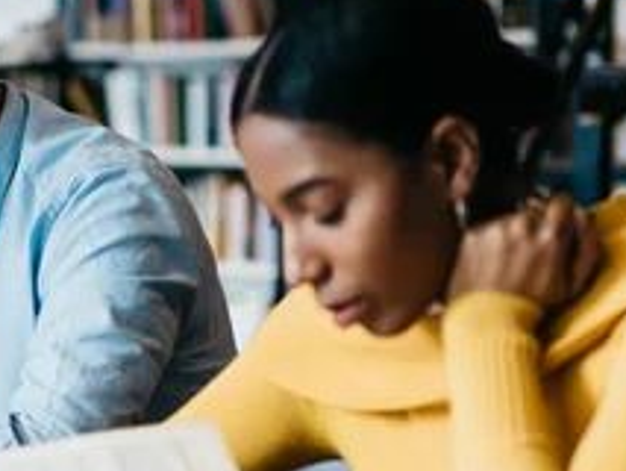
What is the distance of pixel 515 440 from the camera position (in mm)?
1511

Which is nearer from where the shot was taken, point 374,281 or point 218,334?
point 374,281

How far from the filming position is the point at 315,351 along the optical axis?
176 centimetres

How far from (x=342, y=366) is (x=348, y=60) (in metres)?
0.27

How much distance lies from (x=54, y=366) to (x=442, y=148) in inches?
27.4

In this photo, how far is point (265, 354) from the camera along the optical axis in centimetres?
181

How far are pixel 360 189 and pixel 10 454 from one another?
0.29 meters

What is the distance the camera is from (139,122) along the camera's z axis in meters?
6.59

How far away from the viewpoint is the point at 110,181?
232cm

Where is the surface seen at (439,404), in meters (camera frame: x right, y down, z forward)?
(0.09, 0.12, 1.68)

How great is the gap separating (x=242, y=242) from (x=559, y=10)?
1390 millimetres

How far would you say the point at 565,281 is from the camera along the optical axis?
1594mm

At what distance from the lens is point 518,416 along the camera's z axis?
59.8 inches

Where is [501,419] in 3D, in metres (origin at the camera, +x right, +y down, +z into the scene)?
(0.12, 0.11, 1.52)

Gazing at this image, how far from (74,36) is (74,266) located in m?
4.57

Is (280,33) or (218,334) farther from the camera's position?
(218,334)

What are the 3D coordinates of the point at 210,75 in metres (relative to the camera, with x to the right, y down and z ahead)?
(-0.27, -0.43, 6.48)

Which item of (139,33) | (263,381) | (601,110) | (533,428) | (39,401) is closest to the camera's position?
(533,428)

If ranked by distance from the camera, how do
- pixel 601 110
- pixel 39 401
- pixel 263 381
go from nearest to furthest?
pixel 263 381, pixel 39 401, pixel 601 110

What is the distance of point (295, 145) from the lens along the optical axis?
156 centimetres

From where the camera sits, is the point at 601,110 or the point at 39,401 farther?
the point at 601,110

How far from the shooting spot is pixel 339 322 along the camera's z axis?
1586 millimetres

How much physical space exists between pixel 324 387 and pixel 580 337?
23cm
